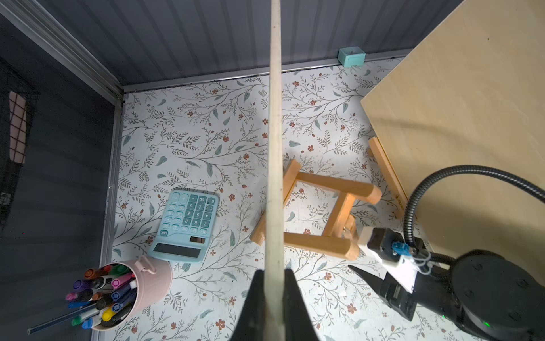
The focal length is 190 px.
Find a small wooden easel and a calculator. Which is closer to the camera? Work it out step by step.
Small wooden easel: pixel (328, 244), depth: about 24.9 cm
Calculator: pixel (184, 233), depth: about 42.7 cm
Depths: 24.9 < 42.7
Closer to the camera: small wooden easel
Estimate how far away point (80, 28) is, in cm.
42.8
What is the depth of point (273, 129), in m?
0.100
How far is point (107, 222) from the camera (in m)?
0.488
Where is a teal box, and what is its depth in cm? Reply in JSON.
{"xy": [350, 57], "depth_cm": 54.1}
